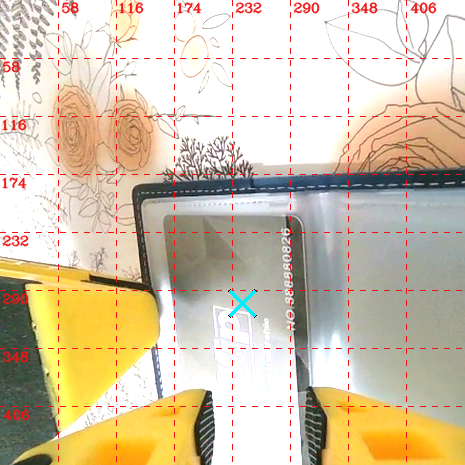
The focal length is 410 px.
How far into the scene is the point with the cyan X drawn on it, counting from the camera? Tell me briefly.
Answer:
It's about 12.1 cm away.
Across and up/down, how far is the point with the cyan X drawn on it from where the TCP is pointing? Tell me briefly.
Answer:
The move is 0.4 cm left and 0.6 cm up.
